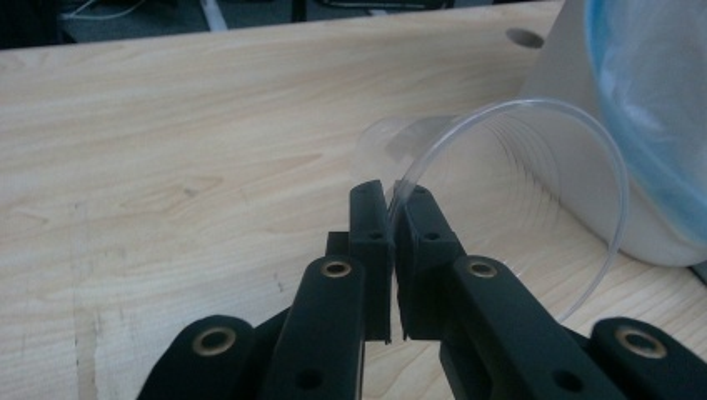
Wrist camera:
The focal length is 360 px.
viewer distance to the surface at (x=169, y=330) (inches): 7.1
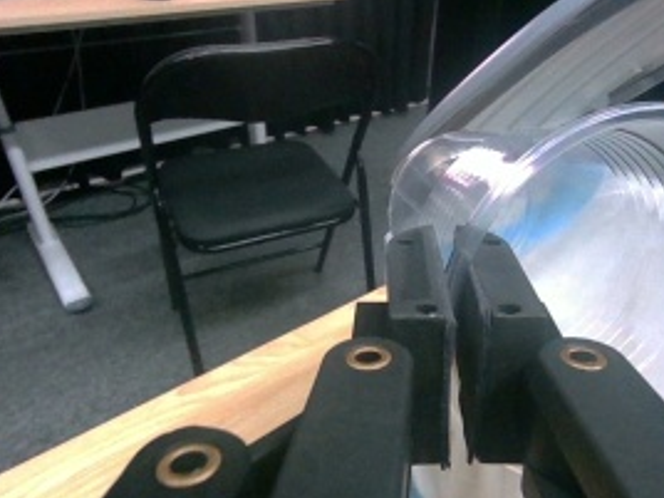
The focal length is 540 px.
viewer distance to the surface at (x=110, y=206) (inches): 78.5
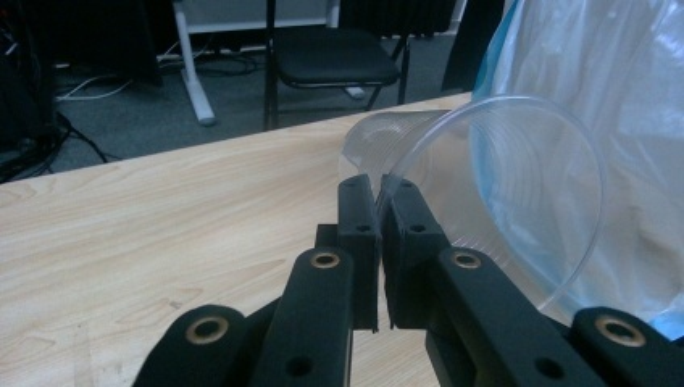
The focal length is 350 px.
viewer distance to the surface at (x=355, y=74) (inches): 40.4
